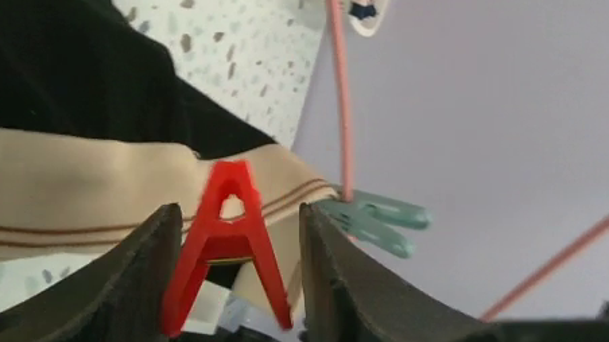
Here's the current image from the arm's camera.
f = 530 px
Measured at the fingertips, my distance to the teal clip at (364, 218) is 9.7 centimeters.
